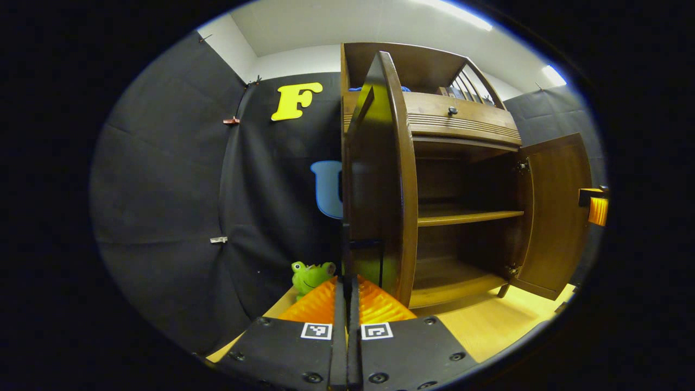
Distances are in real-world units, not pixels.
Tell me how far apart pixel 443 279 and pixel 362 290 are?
25.12 inches

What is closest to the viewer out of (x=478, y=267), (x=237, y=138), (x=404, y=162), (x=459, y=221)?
(x=404, y=162)

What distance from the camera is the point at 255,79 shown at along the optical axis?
2.708ft

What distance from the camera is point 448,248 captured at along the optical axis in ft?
2.399

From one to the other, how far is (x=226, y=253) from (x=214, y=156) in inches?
21.73

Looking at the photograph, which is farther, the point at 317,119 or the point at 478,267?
the point at 317,119

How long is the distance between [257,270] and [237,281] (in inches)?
6.04

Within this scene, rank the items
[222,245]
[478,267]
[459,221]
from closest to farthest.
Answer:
[459,221] < [478,267] < [222,245]

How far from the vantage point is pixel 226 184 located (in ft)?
2.347

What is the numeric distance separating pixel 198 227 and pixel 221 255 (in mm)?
207

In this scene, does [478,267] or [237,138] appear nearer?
[478,267]

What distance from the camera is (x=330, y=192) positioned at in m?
0.813

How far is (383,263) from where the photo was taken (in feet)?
0.487

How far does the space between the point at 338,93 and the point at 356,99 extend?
2.066 feet

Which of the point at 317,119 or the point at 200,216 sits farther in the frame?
the point at 317,119

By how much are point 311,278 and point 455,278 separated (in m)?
0.545

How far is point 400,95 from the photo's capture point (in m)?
0.123

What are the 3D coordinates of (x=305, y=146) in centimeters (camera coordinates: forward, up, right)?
(81.3, 28.3, -19.8)

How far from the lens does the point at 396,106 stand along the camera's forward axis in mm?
122

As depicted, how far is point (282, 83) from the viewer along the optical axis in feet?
2.731

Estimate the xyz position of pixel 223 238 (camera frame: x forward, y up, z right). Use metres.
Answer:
(0.673, -0.229, -0.597)

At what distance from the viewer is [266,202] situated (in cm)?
78.1

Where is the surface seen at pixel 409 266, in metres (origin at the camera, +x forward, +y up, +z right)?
(0.116, -0.060, 0.048)
